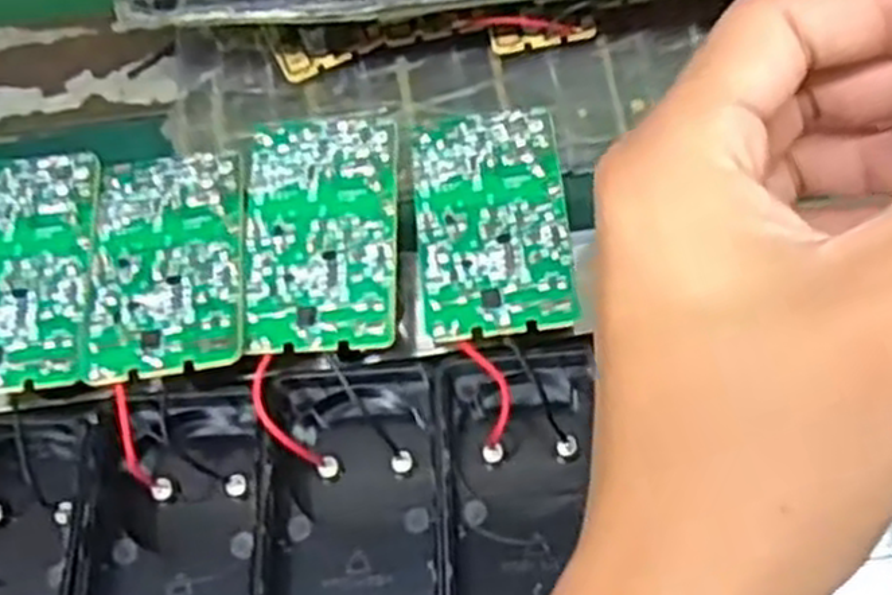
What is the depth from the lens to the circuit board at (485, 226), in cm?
24.6
